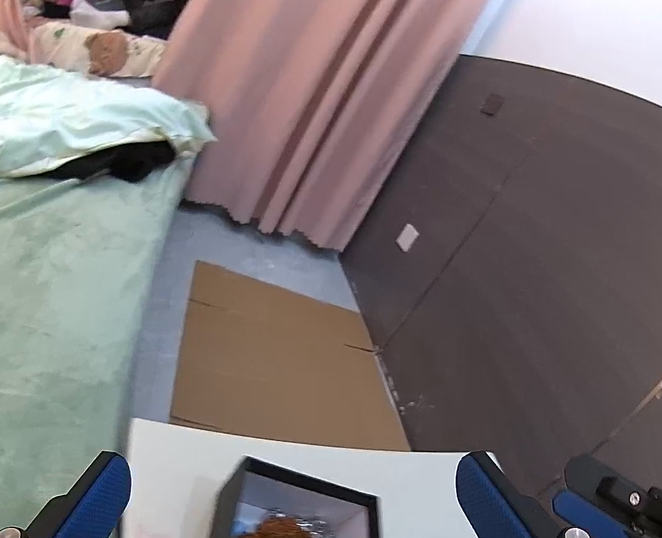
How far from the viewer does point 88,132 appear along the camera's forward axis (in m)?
0.510

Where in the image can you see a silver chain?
(304, 523)

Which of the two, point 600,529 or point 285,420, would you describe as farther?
point 285,420

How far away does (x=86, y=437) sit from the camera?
21.2 cm

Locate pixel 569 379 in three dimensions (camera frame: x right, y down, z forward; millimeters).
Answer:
(514, 206, 689)

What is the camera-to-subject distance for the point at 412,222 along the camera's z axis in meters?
1.428

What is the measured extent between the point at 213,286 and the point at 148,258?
777 millimetres

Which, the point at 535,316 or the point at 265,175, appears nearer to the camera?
the point at 535,316

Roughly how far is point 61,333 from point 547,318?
0.906 metres

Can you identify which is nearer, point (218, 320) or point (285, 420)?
point (285, 420)

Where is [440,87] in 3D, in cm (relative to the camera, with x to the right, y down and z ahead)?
(49.5, -82.4, 155.0)

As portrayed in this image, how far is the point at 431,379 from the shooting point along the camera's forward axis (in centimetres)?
105.7

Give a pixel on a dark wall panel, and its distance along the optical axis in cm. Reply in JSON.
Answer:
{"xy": [572, 281], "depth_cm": 76.9}

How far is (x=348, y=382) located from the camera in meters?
1.134

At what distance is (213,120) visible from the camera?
4.486ft

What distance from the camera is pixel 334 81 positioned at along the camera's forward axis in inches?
52.98

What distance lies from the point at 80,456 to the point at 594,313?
2.912 ft

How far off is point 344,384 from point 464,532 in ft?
2.699

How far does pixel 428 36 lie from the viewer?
4.392 ft
